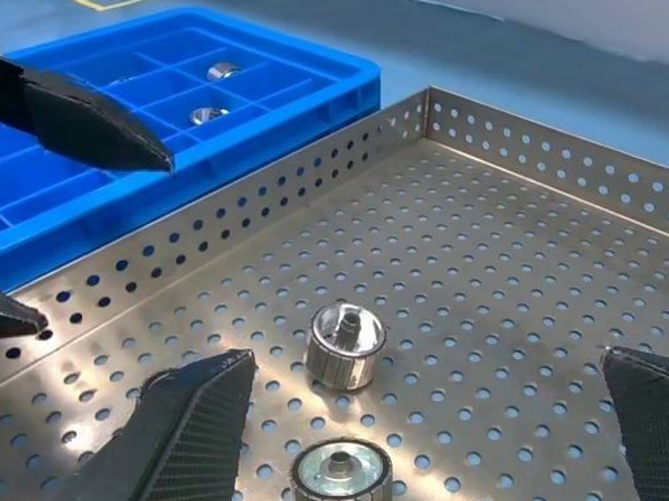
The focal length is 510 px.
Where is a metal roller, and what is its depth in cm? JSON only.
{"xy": [341, 475], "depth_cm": 18.7}
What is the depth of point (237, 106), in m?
0.41
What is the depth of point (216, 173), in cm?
31.2
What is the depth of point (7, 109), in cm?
19.1
